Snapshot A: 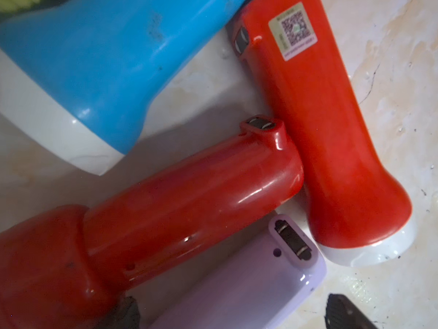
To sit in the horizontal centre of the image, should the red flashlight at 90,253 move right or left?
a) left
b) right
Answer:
b) right
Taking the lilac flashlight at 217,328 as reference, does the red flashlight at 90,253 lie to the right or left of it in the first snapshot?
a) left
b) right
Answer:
a) left
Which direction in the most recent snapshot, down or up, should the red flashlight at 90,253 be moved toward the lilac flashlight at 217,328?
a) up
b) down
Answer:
b) down
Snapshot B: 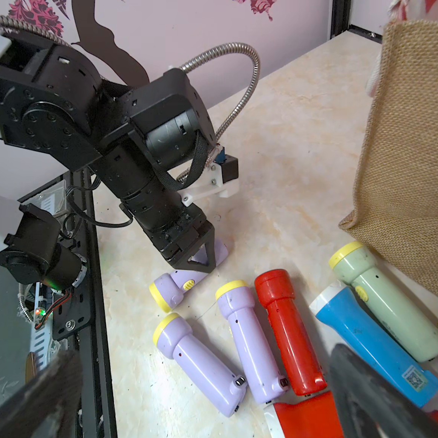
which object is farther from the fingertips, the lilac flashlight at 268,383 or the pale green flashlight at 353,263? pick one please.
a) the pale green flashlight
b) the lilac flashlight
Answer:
a) the pale green flashlight
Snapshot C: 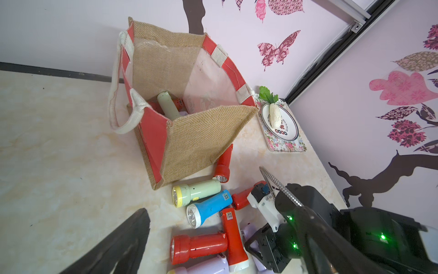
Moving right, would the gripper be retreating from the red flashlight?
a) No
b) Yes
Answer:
b) Yes
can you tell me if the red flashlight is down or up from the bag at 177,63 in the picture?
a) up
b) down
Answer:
b) down
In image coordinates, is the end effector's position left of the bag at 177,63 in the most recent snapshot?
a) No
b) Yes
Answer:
a) No
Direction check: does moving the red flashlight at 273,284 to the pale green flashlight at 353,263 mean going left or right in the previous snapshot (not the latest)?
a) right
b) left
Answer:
a) right
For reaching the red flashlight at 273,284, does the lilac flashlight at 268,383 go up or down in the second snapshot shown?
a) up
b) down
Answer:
a) up
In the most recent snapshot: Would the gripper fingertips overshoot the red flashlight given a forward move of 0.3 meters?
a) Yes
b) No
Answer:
a) Yes
